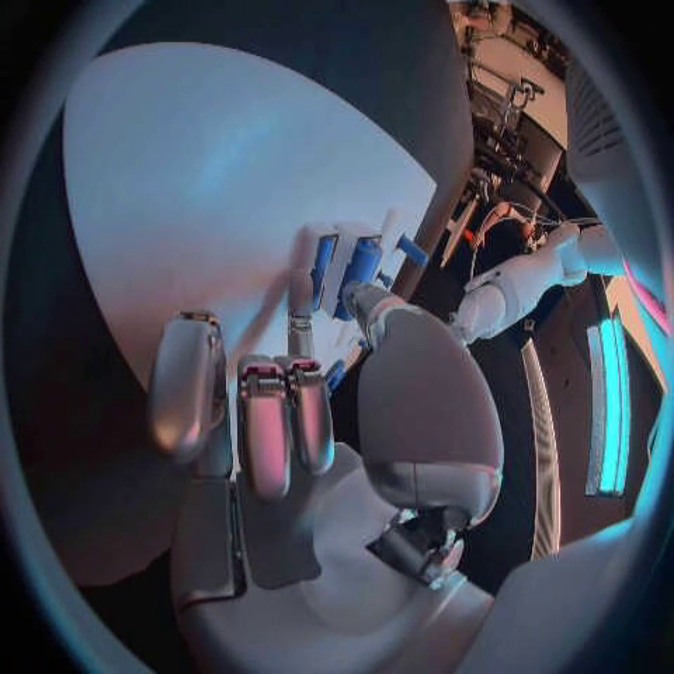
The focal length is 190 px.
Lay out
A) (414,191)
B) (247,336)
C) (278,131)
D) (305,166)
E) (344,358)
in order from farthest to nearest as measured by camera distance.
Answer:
(344,358) > (414,191) > (247,336) > (305,166) > (278,131)

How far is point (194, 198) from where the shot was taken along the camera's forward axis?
0.055 metres

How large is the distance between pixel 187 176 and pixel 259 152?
0.106ft

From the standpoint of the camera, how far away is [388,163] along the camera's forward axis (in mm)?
136

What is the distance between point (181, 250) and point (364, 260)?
11.7 centimetres

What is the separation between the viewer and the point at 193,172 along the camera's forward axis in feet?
0.161

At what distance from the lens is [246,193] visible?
0.236 feet

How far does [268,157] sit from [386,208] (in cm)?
14.2

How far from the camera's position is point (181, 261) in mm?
64

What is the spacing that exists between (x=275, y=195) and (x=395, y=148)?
12.1 centimetres

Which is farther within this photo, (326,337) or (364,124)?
(326,337)

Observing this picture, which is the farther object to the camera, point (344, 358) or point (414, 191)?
point (344, 358)

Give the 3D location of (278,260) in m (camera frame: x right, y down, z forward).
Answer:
(-0.034, -0.037, 0.111)

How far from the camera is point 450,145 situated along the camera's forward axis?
21.2cm

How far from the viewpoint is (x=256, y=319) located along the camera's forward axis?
0.403ft

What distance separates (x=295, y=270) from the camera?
0.127m

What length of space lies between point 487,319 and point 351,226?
0.394m

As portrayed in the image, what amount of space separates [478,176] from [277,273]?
1.485 m

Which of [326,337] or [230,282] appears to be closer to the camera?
[230,282]

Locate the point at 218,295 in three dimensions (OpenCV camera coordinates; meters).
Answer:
(-0.061, -0.017, 0.089)

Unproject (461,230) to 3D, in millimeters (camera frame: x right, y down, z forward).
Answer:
(1082, -710, 1300)

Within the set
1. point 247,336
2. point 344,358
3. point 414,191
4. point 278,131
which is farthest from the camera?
point 344,358

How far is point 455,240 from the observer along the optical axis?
137.4 centimetres
